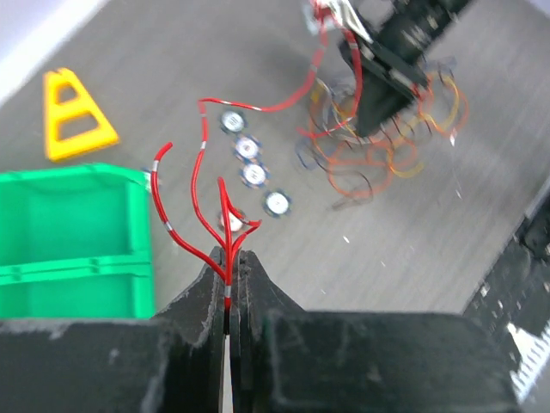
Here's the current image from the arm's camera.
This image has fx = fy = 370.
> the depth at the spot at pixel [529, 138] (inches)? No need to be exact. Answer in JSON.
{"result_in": 24}
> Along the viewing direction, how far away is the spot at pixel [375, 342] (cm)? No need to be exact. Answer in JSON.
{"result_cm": 3}
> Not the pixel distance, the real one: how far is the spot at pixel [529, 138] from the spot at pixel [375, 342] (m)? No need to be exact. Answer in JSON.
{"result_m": 0.70}
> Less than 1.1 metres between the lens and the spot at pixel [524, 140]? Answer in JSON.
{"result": true}
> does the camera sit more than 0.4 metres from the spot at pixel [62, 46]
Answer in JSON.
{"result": true}
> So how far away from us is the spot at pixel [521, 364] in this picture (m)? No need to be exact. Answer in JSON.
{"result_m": 0.54}
